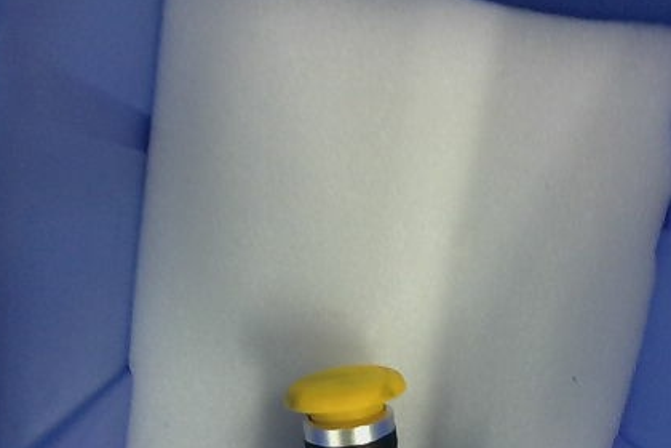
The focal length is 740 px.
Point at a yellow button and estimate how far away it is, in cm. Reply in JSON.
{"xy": [345, 396], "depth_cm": 22.3}
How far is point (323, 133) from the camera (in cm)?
24.1
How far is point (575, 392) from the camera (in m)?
0.26
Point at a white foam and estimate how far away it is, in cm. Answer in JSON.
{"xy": [412, 178], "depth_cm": 24.5}
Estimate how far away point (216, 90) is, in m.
0.24
